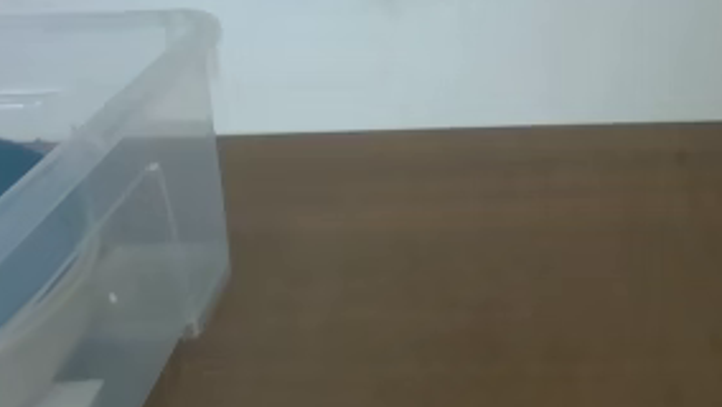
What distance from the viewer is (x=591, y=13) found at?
566 millimetres

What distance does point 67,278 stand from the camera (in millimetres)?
311

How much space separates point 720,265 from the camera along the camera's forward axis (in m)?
0.417

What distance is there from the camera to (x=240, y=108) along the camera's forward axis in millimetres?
648

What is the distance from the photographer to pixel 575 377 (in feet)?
1.177

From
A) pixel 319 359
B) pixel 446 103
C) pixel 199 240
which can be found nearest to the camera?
pixel 319 359

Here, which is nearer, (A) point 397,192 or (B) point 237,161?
(A) point 397,192

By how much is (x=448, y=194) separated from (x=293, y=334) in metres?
0.160

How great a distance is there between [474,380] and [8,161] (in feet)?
0.840

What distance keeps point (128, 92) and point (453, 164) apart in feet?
0.910

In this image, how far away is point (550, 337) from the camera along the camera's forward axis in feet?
1.265

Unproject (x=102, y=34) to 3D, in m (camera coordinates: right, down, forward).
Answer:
(-0.122, -0.082, 0.436)

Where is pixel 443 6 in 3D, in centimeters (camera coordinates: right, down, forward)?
(6.0, -13.9, 58.4)

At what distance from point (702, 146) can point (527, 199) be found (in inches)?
5.72

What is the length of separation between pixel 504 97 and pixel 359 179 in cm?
13.1

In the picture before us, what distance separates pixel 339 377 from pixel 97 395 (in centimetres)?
9.9

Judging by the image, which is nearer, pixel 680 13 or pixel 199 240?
pixel 199 240

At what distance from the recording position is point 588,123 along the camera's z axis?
60.4 cm

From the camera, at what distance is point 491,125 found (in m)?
0.619

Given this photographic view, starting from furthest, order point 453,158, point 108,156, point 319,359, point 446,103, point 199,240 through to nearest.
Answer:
1. point 446,103
2. point 453,158
3. point 199,240
4. point 319,359
5. point 108,156

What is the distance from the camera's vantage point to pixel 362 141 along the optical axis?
61.9cm

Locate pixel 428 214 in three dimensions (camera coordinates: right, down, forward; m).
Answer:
(0.043, 0.007, 0.509)
